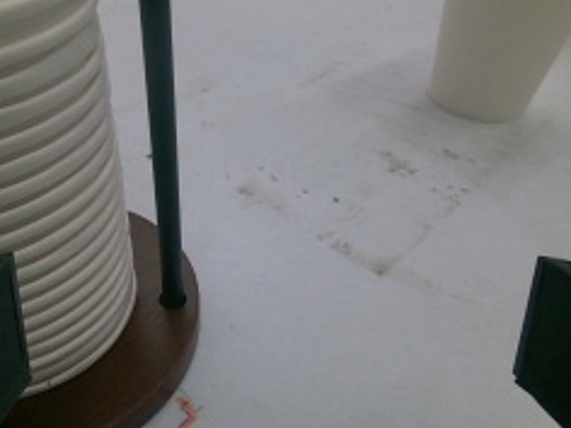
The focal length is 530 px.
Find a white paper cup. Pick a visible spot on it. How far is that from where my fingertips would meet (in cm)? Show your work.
Where the fingertips would meet: at (267, 303), depth: about 11.4 cm
White paper cup: at (509, 15), depth: about 24.5 cm
Forward = object depth - fingertip depth = 24.5 - 11.4 = 13.1 cm
Right of the fingertips: about 12.5 cm
Down from the fingertips: about -12.6 cm
Total distance = sqrt(forward^2 + right^2 + down^2) = sqrt(13.1^2 + 12.5^2 + (-12.6)^2) = 22.1 cm
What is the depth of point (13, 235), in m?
0.108
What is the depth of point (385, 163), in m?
0.251
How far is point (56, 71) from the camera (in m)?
0.099
